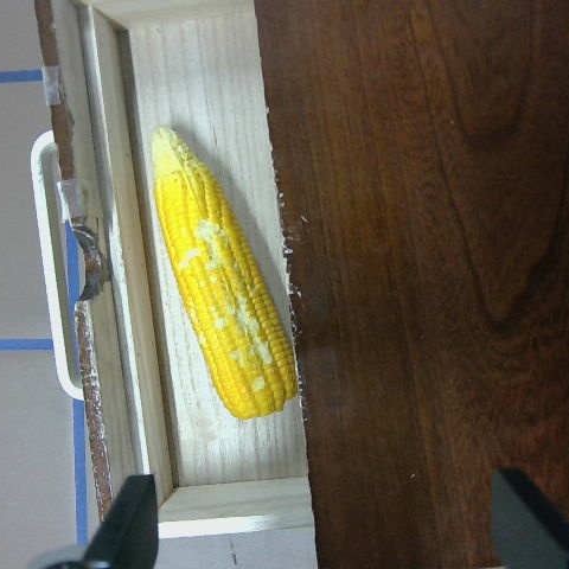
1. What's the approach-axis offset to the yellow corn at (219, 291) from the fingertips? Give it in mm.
166 millimetres.
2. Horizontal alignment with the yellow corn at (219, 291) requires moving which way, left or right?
Left.
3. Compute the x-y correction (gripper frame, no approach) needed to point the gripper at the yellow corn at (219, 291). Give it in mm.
Left by 46 millimetres and up by 38 millimetres.
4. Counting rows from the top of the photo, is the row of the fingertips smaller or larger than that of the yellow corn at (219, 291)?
Larger.
